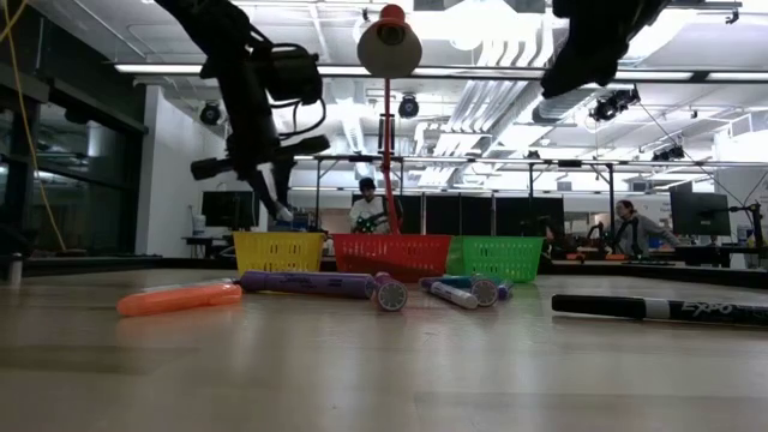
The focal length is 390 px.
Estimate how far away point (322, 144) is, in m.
0.536
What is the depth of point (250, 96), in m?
0.500
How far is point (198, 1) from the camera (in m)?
0.480
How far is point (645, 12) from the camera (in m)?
0.438
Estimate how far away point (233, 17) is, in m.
0.487
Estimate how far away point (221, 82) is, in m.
0.502
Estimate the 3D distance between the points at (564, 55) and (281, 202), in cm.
39.7
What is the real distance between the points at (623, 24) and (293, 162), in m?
0.404
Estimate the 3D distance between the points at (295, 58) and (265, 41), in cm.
4.8
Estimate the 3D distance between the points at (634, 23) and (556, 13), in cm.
10.2
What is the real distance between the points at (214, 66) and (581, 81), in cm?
46.1
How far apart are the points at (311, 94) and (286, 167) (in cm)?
12.0
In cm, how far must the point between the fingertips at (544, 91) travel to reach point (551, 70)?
3.0
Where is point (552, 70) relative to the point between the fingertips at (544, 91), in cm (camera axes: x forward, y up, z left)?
-2.5, 1.8, 0.0
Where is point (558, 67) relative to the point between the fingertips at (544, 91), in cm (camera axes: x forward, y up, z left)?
-2.9, 1.9, -0.5
